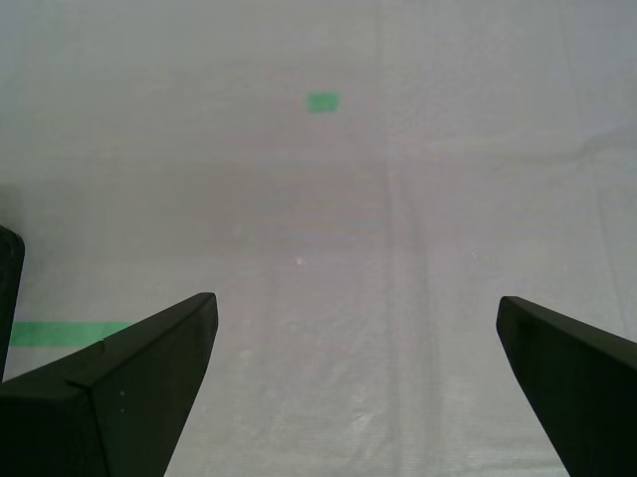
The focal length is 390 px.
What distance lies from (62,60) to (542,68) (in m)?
0.461

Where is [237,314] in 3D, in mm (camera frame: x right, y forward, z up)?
(-67, 296, -57)

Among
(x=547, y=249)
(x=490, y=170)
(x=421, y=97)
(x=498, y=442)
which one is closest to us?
(x=498, y=442)

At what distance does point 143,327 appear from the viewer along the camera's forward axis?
0.080m

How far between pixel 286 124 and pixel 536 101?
0.734 ft

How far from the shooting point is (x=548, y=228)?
0.304 m

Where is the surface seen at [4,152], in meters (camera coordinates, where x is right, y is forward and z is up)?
(-0.293, 0.348, 0.081)

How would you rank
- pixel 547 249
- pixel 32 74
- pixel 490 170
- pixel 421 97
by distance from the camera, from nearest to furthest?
pixel 547 249, pixel 490 170, pixel 421 97, pixel 32 74

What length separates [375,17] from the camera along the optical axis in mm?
375

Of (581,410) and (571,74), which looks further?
(571,74)

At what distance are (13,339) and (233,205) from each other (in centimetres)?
19.9

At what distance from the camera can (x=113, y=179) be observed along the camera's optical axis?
336mm

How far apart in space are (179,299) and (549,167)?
321mm

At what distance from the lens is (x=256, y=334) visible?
291 millimetres

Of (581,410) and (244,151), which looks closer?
(581,410)

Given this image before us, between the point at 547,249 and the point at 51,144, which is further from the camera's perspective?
the point at 51,144

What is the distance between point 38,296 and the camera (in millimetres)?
306

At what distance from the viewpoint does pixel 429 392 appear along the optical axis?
0.898 ft

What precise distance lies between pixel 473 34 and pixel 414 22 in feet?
0.187

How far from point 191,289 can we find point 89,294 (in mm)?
83

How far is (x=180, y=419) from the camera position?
86mm

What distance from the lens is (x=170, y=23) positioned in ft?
1.266

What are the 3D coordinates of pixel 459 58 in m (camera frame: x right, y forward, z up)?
(0.125, 0.356, 0.170)
